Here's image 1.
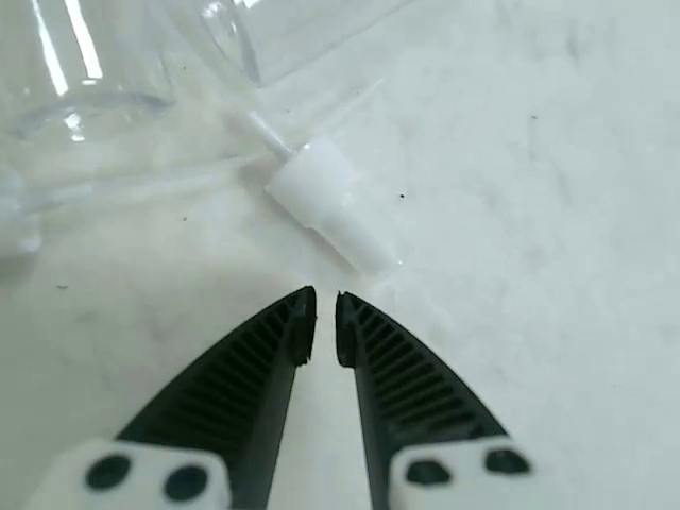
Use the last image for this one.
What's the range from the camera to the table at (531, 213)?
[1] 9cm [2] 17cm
2
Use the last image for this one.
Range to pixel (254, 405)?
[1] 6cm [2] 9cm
2
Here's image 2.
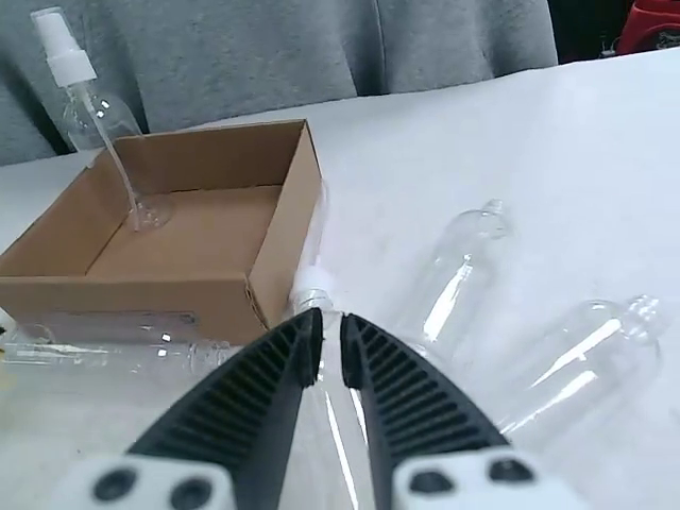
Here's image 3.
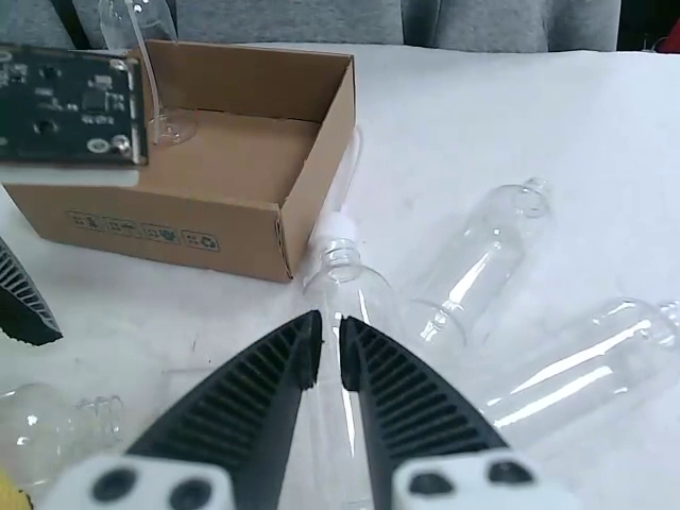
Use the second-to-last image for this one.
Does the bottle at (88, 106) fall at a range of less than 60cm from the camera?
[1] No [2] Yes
2
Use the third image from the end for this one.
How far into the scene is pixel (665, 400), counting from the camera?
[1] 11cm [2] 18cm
2
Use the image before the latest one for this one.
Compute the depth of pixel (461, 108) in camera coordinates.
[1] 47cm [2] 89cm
1
